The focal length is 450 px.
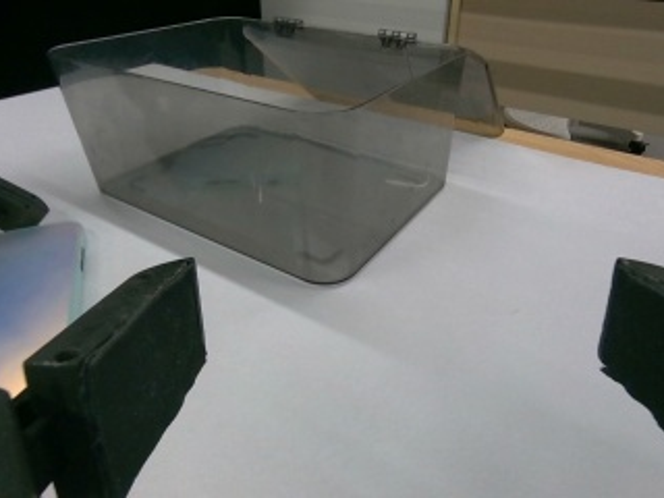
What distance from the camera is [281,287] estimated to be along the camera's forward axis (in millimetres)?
250

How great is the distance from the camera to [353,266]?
0.250 metres

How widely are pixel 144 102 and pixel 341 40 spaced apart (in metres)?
0.169

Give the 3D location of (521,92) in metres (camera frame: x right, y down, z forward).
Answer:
(0.579, -0.478, 1.335)

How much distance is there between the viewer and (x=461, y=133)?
0.427 m

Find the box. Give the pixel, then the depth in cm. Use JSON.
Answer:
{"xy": [274, 156], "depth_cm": 21.4}

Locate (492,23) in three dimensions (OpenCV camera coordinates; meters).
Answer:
(0.468, -0.655, 1.277)

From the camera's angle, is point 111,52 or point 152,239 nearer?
point 152,239

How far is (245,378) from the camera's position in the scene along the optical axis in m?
0.200

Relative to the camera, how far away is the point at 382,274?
0.843 feet

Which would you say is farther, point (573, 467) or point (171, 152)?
point (171, 152)

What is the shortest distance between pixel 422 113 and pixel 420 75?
0.077 ft

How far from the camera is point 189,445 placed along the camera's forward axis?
0.175m

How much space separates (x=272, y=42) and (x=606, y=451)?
0.373m

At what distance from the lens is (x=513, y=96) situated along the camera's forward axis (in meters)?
1.357

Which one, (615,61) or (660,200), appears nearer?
(660,200)

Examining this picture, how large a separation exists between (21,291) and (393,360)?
189 mm

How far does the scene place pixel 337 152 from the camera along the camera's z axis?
0.674 feet
